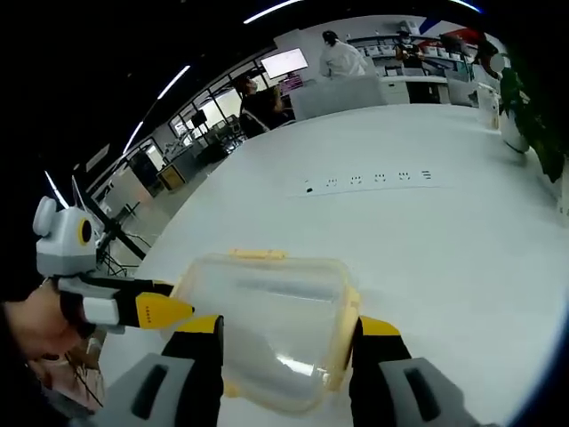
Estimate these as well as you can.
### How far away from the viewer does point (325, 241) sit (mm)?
It's roughly 231 mm from the lens.

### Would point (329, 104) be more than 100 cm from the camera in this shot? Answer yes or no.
no

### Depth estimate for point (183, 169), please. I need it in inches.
It's 161.4 in away.

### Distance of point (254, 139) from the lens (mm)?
About 877 mm.

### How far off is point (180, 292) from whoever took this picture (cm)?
I'd estimate 16.5 cm.

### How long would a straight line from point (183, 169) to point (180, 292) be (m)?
Around 4.930 m, point to point.

